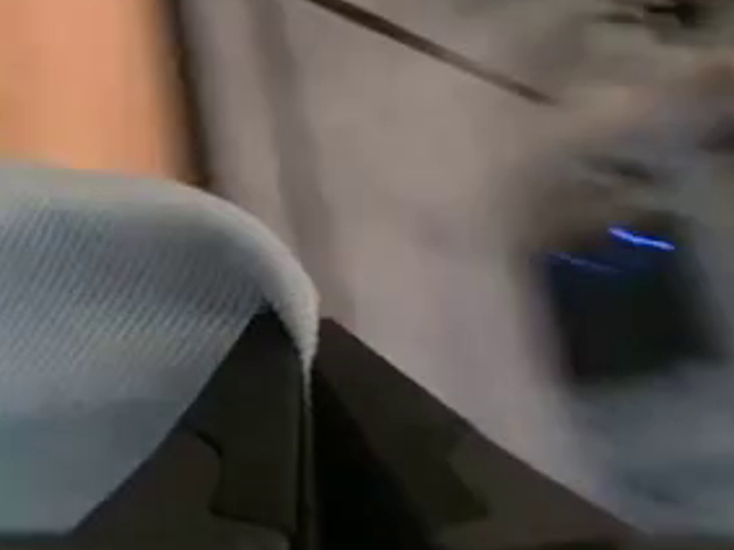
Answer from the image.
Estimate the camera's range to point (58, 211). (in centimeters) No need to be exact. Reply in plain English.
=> The range from the camera to point (58, 211) is 10 cm.
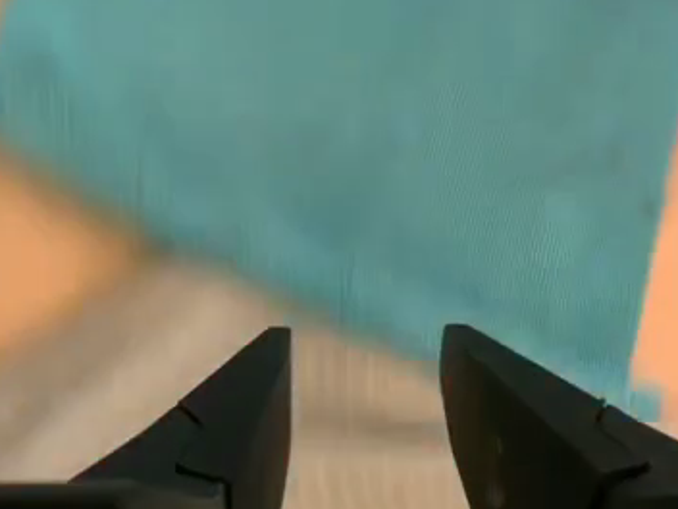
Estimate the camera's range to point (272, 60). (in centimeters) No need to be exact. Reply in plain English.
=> The range from the camera to point (272, 60) is 24 cm.
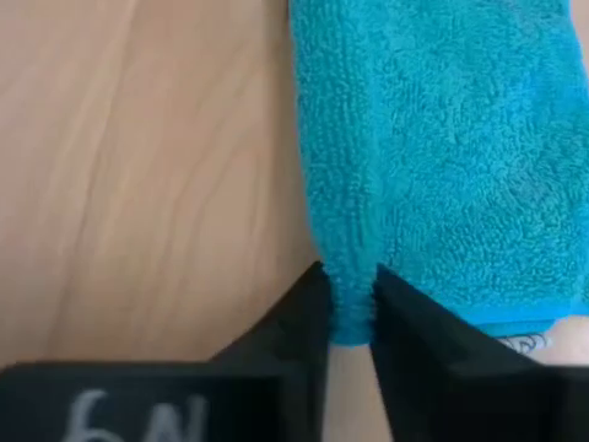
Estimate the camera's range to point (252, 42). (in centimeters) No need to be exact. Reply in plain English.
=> The range from the camera to point (252, 42) is 12 cm.
